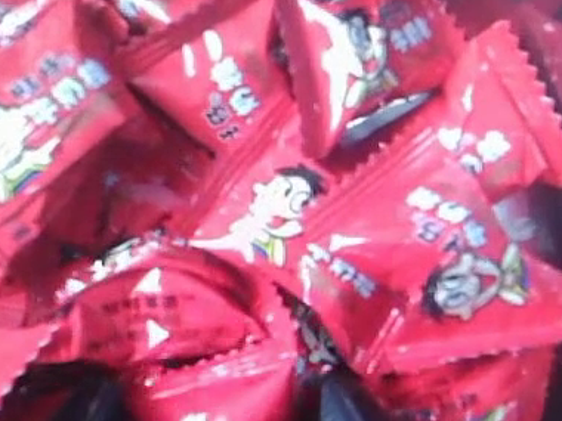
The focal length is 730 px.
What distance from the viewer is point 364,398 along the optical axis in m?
0.108

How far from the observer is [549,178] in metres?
0.126

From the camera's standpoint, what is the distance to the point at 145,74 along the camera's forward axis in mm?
121

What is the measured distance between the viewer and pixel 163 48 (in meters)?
0.120

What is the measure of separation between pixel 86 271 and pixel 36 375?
0.019m

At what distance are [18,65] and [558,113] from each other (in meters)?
0.087

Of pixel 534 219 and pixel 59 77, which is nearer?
pixel 59 77

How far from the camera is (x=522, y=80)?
12.3 cm

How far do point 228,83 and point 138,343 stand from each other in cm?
4.5

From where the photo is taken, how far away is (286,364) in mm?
110

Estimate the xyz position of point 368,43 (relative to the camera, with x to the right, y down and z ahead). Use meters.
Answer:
(0.014, -0.026, 0.119)

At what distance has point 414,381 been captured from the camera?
0.123 m

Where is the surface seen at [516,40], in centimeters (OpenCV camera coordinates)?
(3.8, -2.7, 12.3)

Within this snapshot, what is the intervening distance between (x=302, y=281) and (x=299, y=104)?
29 millimetres

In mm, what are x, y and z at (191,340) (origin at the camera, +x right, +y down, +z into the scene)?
(-14, 21, 115)

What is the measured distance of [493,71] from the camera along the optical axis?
0.124 meters

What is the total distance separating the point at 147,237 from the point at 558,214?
0.072m

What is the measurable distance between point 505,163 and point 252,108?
43 millimetres

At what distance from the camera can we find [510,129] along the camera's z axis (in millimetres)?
123
